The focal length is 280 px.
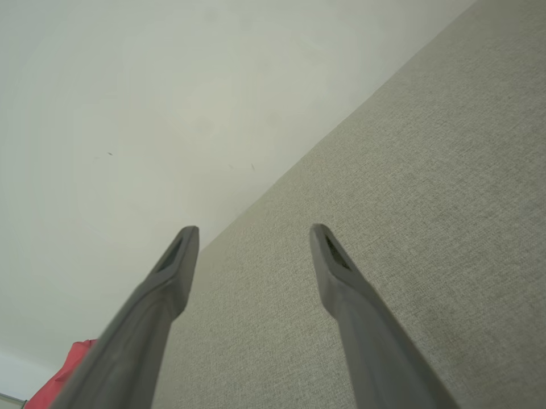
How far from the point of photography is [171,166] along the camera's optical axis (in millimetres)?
597

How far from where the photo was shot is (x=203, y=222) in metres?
0.67

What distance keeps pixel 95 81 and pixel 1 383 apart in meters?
1.11

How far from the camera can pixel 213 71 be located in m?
0.51

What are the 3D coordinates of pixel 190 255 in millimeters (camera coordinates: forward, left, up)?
(94, 28, -17)

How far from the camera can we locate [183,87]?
51.9cm

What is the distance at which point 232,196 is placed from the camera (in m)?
0.64

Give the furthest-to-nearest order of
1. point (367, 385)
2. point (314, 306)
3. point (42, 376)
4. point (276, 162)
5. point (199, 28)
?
point (42, 376), point (276, 162), point (199, 28), point (314, 306), point (367, 385)

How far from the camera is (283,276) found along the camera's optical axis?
272mm

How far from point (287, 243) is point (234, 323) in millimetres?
99

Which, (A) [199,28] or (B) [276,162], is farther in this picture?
(B) [276,162]

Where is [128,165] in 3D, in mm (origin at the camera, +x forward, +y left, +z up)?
(592, 312, 86)

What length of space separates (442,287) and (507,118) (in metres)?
0.14

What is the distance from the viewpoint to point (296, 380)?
0.658 ft

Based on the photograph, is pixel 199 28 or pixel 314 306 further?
pixel 199 28

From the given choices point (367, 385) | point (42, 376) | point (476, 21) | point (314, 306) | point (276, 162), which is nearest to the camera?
point (367, 385)

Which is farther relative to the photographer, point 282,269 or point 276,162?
point 276,162

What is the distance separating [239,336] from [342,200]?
165 millimetres

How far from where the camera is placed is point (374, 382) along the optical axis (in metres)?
0.06

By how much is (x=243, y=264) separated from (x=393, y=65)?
1.485 feet

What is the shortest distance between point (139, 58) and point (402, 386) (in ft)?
1.95

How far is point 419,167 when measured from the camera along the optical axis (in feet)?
0.77

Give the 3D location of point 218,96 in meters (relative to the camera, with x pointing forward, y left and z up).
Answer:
(0.530, 0.104, 0.206)
